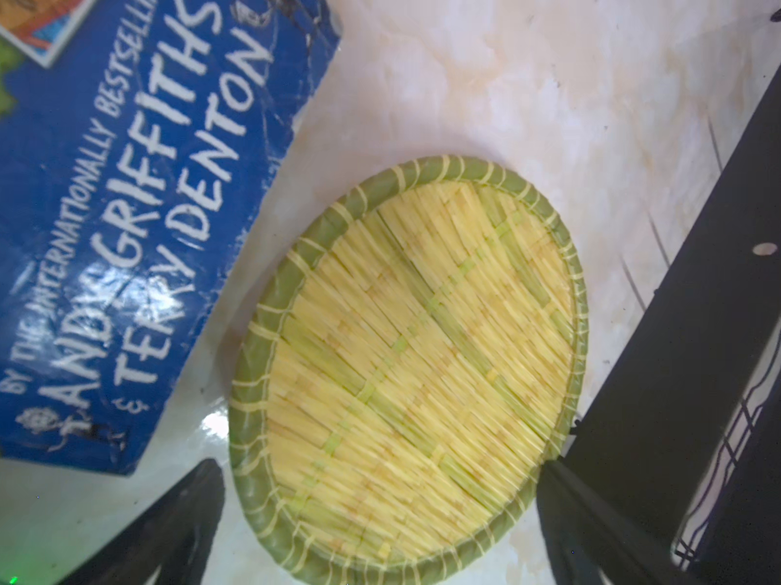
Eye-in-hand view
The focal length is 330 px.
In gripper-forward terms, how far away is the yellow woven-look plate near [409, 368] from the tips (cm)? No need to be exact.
5 cm along the approach axis.
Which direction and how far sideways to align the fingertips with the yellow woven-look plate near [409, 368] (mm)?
16 mm to the right, more or less.
